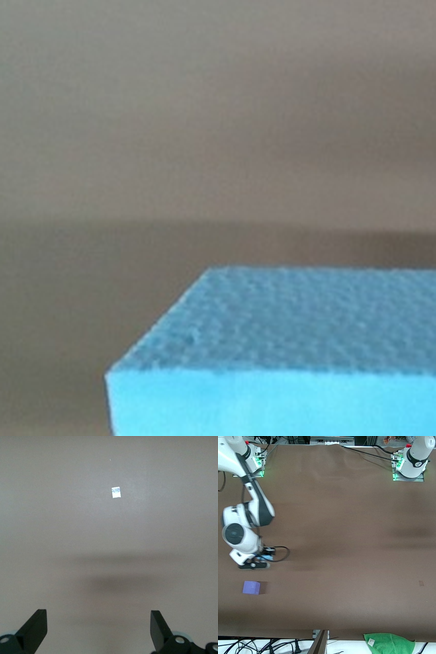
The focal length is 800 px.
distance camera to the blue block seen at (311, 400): 4 inches.
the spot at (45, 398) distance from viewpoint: 10 inches.
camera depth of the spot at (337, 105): 9 inches.
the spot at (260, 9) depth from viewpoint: 8 inches.
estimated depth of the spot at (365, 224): 9 inches.
